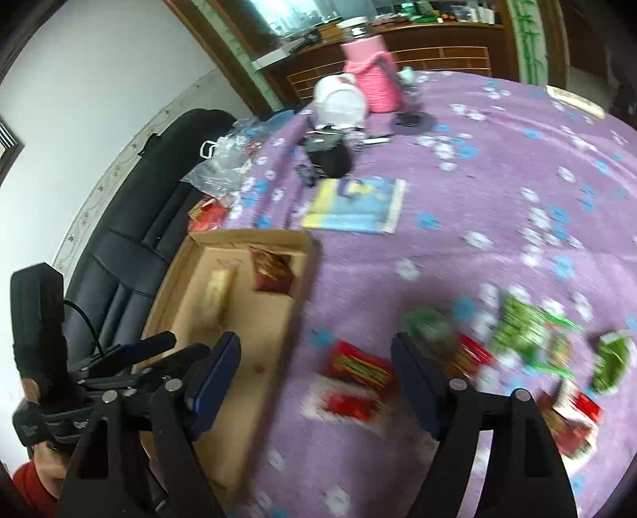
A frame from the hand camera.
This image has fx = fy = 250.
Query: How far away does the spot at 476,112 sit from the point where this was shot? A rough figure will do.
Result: 27 cm
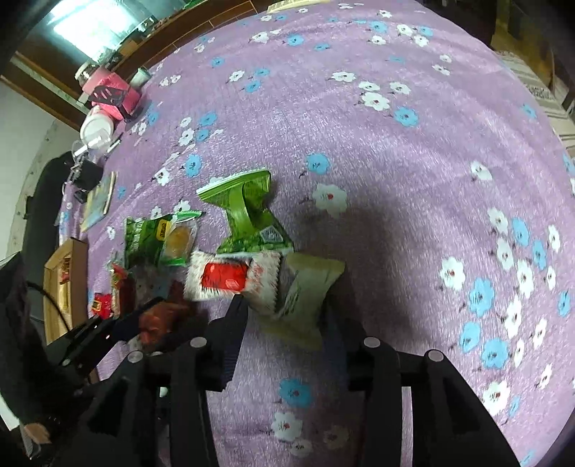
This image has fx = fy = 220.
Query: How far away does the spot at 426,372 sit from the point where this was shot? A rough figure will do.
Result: 5 cm
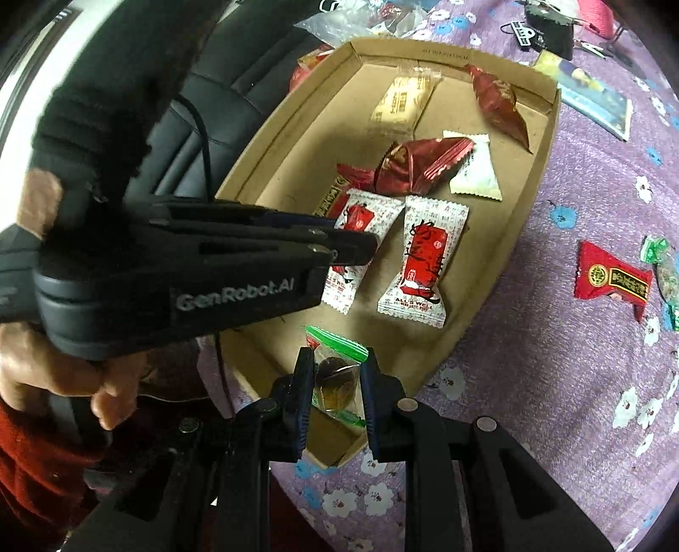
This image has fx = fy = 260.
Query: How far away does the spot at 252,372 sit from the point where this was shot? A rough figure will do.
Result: 17 cm
